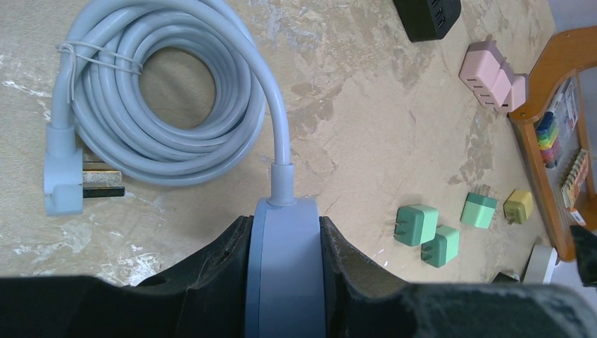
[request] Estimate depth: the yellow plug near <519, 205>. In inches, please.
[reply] 19.5 in
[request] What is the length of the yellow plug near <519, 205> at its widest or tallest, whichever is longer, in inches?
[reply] 2.4 in
